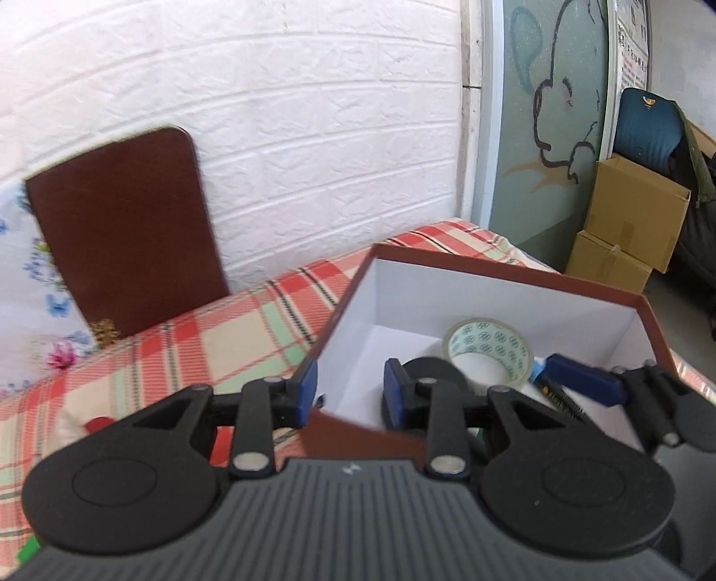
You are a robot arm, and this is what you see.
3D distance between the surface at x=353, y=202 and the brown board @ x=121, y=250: 33.7 cm
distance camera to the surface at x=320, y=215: 48.1 cm
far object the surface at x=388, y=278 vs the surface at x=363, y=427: the surface at x=388, y=278
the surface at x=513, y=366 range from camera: 28.1 cm
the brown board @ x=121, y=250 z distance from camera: 31.7 cm
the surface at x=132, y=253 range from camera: 32.5 cm
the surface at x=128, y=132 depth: 27.6 cm
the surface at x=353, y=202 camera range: 50.3 cm
